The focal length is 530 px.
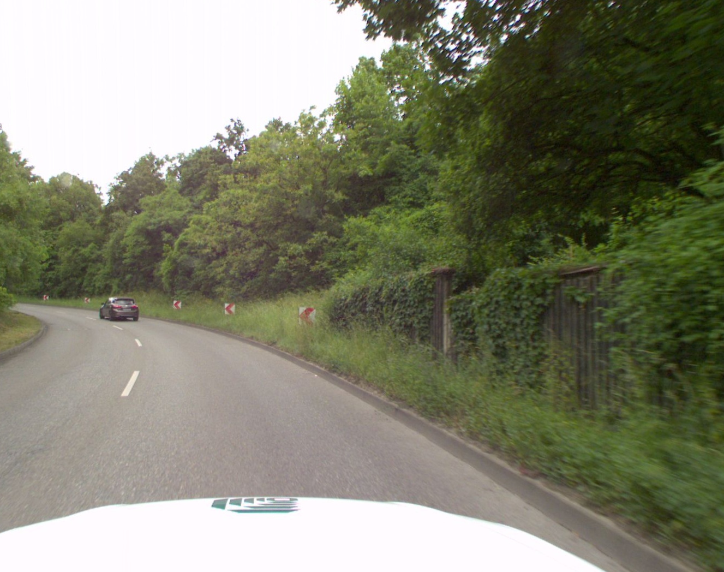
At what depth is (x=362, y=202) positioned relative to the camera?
26.4 metres

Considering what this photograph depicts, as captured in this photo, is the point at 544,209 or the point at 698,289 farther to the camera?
the point at 544,209

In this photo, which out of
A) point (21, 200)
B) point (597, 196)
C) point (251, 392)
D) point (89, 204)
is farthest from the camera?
point (89, 204)

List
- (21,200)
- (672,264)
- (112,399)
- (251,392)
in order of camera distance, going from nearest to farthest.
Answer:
1. (672,264)
2. (112,399)
3. (251,392)
4. (21,200)

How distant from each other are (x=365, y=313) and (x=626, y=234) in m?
7.86

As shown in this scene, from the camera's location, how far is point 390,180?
25.2 metres

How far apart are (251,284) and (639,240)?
25.0 meters

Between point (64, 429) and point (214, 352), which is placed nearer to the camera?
point (64, 429)

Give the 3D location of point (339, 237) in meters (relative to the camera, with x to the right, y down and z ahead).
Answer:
(-1.32, -2.20, 24.99)

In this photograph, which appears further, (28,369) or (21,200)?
(21,200)

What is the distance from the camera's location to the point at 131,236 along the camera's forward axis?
147ft

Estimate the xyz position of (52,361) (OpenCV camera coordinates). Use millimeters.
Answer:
(-7748, 1865, 11885)

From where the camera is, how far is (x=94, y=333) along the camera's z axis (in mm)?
20744

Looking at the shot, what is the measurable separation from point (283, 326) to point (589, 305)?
34.4ft

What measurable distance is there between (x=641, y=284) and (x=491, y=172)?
201 inches

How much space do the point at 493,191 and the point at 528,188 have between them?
3.88 feet

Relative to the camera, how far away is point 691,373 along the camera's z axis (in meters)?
4.43

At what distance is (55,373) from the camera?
9.94 m

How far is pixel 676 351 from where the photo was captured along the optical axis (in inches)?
197

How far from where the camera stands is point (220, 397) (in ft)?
26.3

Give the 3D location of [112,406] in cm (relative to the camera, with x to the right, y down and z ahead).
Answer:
(-364, 173, 708)

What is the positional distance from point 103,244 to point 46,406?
162 ft

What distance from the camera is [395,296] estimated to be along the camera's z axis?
1053cm
